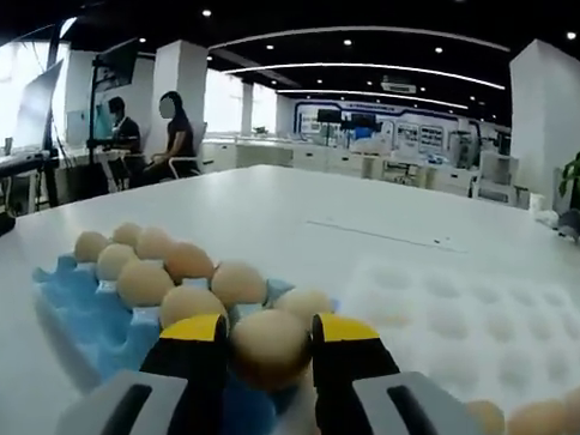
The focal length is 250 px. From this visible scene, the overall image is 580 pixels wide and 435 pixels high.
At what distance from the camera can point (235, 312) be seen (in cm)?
15.6

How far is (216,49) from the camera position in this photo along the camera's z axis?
440.5cm

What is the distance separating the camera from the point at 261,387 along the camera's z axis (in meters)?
0.093

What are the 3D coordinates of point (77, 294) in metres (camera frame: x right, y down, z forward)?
(-0.172, 0.068, 0.147)

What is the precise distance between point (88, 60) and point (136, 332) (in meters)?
5.379

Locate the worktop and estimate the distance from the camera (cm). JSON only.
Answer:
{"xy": [361, 219], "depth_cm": 48.4}

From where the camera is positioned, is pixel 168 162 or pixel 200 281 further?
pixel 168 162

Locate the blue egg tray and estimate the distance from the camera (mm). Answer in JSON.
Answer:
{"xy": [91, 315], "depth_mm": 128}

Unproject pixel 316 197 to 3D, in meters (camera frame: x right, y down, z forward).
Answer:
(0.068, -0.050, 0.629)

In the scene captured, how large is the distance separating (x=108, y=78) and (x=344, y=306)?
1.964m

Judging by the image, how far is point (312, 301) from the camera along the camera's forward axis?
15.8cm

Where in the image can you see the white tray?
(481,327)

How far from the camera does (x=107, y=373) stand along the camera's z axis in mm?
88

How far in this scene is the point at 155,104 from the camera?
386.1 centimetres

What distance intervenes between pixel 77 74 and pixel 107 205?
482.8 cm

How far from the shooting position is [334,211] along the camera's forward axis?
1.737 ft

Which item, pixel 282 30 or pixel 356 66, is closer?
pixel 282 30

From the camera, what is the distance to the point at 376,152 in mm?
2880

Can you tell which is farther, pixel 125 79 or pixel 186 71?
pixel 186 71

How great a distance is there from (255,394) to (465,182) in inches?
110.38
